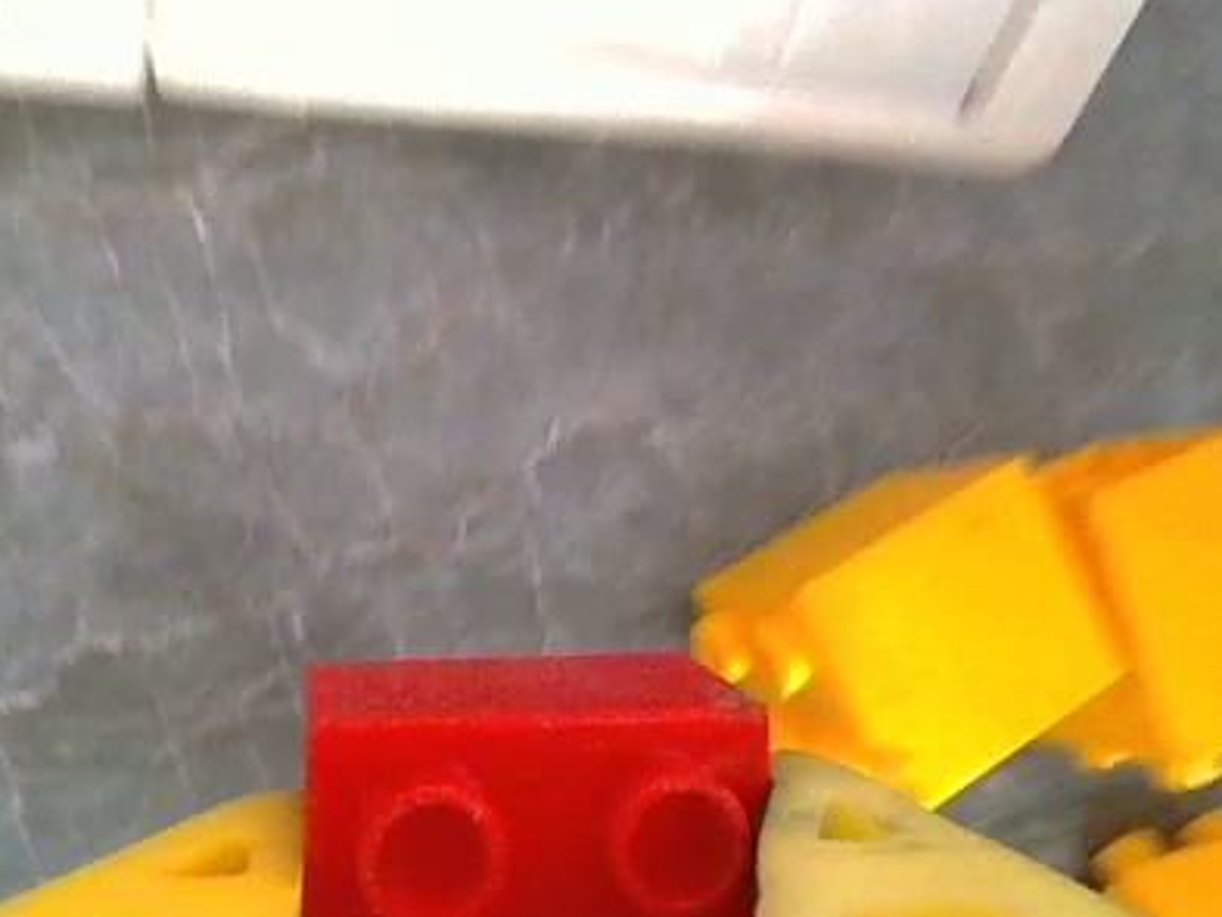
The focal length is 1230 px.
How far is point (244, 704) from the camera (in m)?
0.158
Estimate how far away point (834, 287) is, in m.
0.190
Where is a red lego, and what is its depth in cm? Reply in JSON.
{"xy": [530, 828], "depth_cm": 8.0}
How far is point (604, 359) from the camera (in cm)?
17.8
